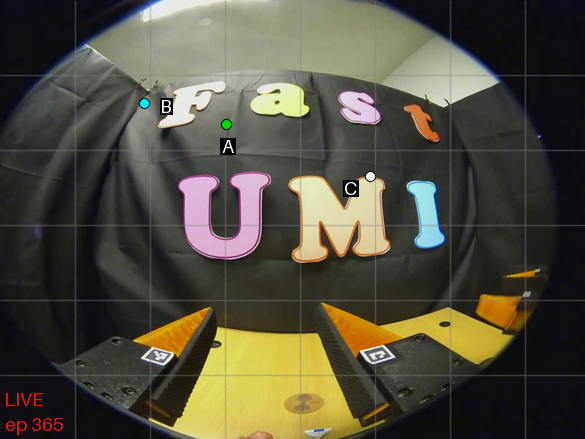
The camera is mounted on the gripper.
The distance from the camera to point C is 658 mm.
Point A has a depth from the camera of 653 mm.
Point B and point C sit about 1145 mm from each other.
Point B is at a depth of 611 mm.
